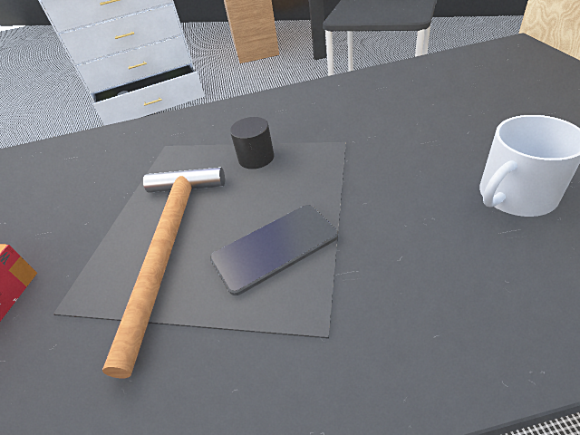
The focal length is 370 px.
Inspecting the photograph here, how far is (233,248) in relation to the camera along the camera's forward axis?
1.409ft

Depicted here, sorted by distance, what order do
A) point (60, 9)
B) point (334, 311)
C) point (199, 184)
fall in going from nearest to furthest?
1. point (334, 311)
2. point (199, 184)
3. point (60, 9)

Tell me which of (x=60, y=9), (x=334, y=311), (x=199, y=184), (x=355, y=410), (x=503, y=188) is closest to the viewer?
(x=355, y=410)

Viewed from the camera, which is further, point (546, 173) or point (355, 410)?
point (546, 173)

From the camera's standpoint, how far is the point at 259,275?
398 millimetres

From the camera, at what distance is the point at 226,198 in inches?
20.02

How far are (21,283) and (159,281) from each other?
17.7 centimetres

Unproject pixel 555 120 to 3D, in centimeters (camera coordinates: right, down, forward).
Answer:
(29.5, -10.8, 41.2)

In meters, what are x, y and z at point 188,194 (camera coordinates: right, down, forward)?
(-0.138, -0.032, 0.508)

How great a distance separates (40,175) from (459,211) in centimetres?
64.2

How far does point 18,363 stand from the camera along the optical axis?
0.37 metres

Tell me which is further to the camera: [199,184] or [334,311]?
[199,184]

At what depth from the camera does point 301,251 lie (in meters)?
0.41

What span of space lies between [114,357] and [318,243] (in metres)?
0.23

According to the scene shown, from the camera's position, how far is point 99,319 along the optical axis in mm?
397

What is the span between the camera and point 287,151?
567mm

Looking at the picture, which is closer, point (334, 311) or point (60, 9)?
point (334, 311)

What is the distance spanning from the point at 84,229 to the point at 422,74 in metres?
0.62

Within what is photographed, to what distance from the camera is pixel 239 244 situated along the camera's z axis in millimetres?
433

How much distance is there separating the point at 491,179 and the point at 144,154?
20.22 inches

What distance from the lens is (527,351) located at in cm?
31.7

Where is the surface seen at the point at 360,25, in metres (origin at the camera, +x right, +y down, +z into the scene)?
(0.288, -0.785, 1.521)

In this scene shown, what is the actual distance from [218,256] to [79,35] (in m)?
2.06
